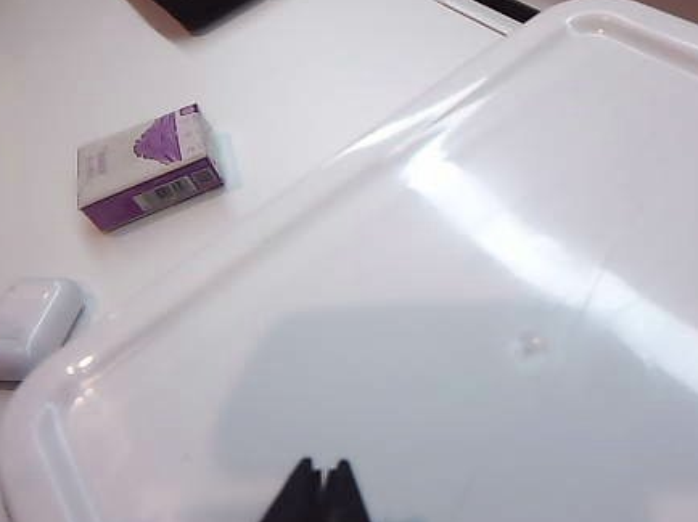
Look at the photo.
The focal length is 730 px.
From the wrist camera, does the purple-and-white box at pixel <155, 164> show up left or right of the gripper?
Left, no doubt.
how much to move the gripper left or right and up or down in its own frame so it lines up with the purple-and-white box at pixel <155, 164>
Go 12.9 cm left and 11.0 cm down.
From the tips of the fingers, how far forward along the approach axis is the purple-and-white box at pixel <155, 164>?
Looks like 29.1 cm.
